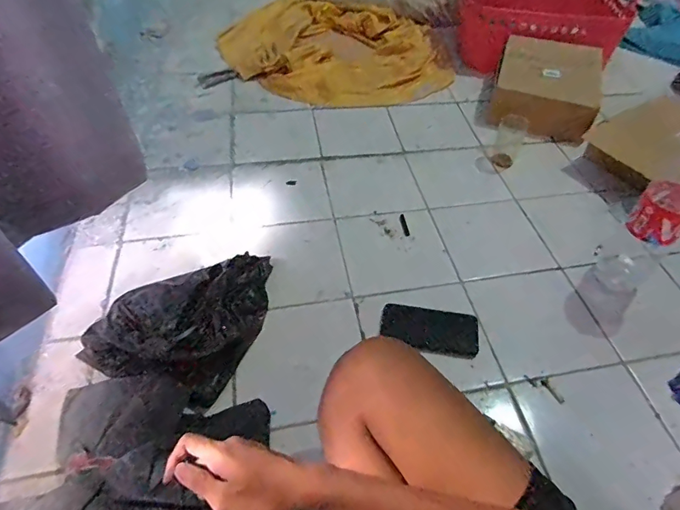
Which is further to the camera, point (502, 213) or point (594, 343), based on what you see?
point (502, 213)

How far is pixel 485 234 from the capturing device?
2.846 ft

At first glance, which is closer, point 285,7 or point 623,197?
point 623,197

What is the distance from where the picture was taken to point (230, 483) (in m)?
0.395

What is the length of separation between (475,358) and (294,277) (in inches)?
13.28

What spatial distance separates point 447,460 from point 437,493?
0.105ft

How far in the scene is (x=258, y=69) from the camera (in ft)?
4.129

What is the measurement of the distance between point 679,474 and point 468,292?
0.392 meters

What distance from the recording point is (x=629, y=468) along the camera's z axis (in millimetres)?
579

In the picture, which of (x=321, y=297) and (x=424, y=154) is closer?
(x=321, y=297)

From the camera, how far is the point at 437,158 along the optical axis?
3.429 ft

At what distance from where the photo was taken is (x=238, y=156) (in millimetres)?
1042

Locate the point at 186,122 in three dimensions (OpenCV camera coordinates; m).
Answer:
(-0.377, -0.330, 1.118)

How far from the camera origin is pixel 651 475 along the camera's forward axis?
57.2 cm

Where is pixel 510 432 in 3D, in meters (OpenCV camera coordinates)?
(0.244, 0.254, 0.612)

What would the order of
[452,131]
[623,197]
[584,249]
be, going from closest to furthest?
[584,249], [623,197], [452,131]

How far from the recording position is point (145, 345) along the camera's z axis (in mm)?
645

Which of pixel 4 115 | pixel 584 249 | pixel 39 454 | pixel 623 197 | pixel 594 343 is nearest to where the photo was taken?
pixel 4 115

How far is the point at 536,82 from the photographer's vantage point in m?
1.181

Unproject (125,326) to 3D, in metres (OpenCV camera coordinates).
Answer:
(-0.303, 0.101, 0.649)

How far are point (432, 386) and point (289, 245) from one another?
449 mm

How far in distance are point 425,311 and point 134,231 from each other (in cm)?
57.2

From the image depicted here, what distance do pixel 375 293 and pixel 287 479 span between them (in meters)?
0.423
